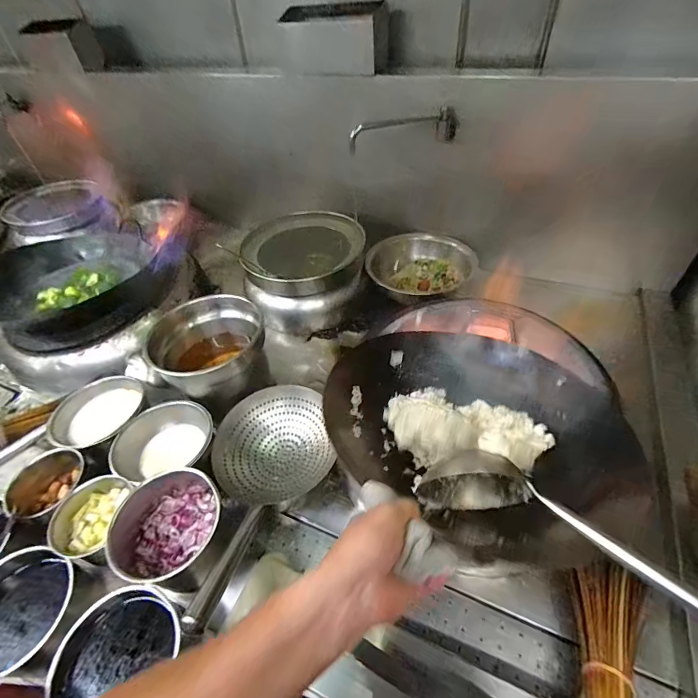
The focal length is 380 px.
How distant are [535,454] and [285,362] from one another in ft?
2.077

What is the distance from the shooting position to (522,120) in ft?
3.337

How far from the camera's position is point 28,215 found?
1.444 m

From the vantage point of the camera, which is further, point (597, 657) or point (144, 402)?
point (144, 402)

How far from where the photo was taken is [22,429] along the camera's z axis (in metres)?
0.792

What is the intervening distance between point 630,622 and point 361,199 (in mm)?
970

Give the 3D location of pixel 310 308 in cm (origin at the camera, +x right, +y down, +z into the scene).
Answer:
(-10.3, -10.8, 101.3)

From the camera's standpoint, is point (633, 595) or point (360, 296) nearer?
point (633, 595)

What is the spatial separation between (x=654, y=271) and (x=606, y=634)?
0.920 metres

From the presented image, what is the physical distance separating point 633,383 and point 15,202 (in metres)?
2.058

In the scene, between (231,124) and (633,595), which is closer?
(633,595)

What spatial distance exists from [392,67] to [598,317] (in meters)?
0.855

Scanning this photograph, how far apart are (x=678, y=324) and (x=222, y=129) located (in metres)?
1.529

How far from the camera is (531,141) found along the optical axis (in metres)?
1.037

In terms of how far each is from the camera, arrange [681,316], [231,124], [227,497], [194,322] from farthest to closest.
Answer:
[231,124] > [681,316] > [194,322] > [227,497]

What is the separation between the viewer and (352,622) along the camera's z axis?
0.288 m

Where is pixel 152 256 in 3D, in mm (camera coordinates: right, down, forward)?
(-519, -245, 1008)

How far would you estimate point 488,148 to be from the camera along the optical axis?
108.0 cm

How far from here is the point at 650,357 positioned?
86.2 centimetres

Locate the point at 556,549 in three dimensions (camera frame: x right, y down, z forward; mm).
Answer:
(320, 311, 589)

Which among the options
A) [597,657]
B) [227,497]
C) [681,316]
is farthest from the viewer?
[681,316]

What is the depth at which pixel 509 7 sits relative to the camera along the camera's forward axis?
89.1cm

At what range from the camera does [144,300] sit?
0.974 meters
